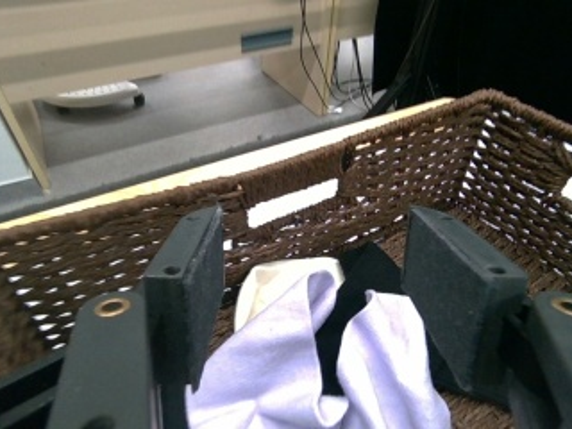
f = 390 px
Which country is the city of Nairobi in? Kenya
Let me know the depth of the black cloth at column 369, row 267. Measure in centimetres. 27.1
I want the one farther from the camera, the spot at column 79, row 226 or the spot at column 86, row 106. spot at column 86, row 106
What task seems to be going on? The gripper seems to be picking up or placing cloth in a basket.
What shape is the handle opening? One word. Rectangular
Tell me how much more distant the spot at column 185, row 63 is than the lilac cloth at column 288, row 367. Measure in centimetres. 116.3
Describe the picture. A gripper's two dark fingers reach into a brown woven basket holding pale lilac, cream and black cloth, with office furniture and cables in the background.
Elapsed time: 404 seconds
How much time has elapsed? 404 seconds
